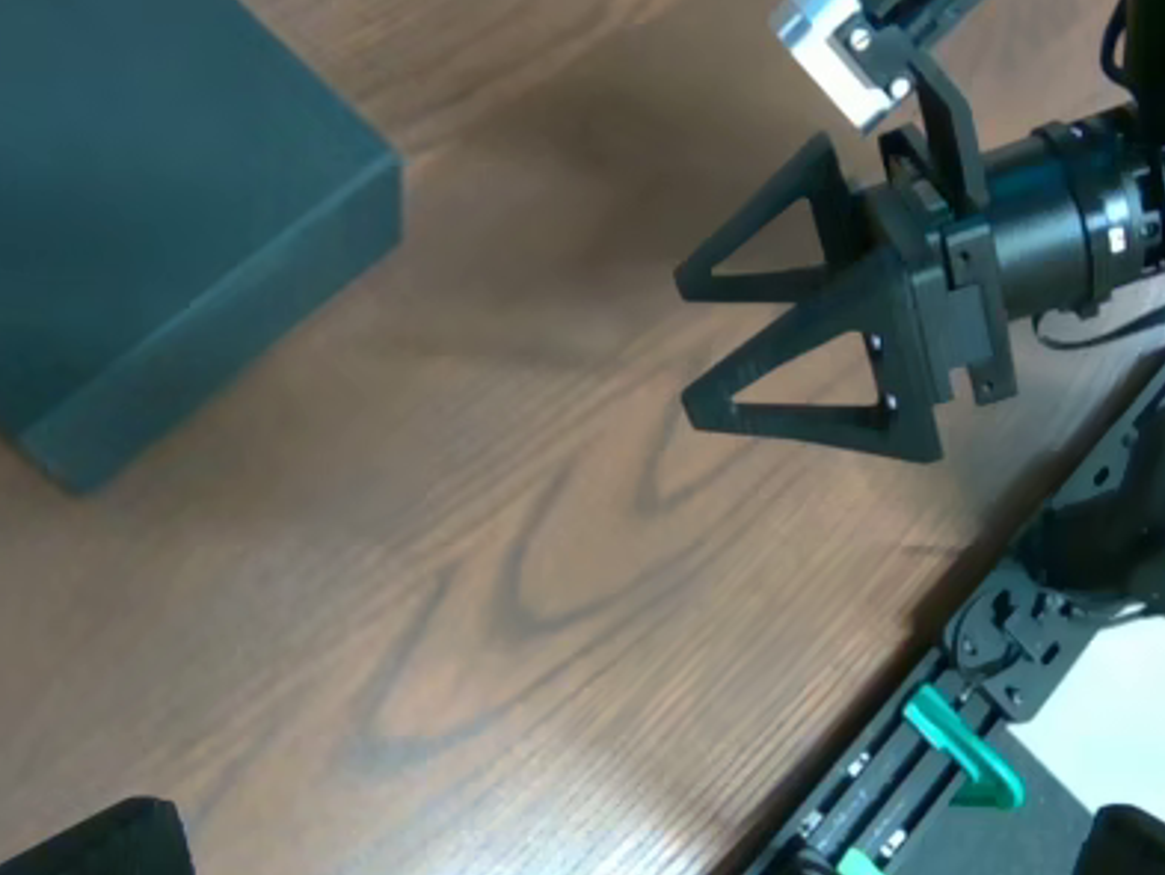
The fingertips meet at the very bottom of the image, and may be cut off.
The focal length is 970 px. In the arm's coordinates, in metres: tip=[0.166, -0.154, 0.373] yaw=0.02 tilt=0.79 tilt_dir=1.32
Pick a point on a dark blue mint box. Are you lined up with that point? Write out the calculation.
Dark blue mint box: at (66, 158)
Spot straight below the gripper: (406, 815)
Error right in the picture ≈ -0.166 m
Error up in the picture ≈ 0.261 m
Picture right, in the arm's axes = (cos(yaw), sin(yaw)) = (cos(0.02), sin(0.02)) = (1.000, 0.020)
Picture up, in the arm's axes = (-sin(yaw), cos(yaw)) = (-0.020, 1.000)
Move = error right * picture right + error up * picture up = -0.166 * (1.000, 0.020) + 0.261 * (-0.020, 1.000) = (-0.171, 0.258) m
Goal = tip + move = (0.166, -0.154) + (-0.171, 0.258) = (-0.005, 0.104) m
Distance to move = sqrt((-0.171)^2 + 0.258^2) = 0.310 m
Lined up (within 0.02 m)? 0.310 >= 0.02, so no
